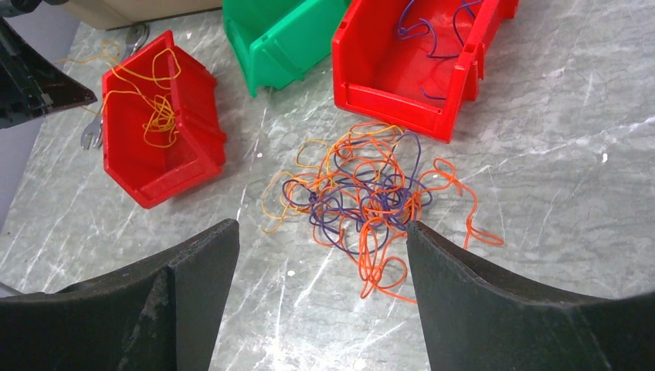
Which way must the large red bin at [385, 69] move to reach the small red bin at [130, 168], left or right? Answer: left
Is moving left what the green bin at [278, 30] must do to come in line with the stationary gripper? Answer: no
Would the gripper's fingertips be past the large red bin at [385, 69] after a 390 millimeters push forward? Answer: yes
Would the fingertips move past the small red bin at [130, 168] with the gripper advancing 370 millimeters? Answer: yes
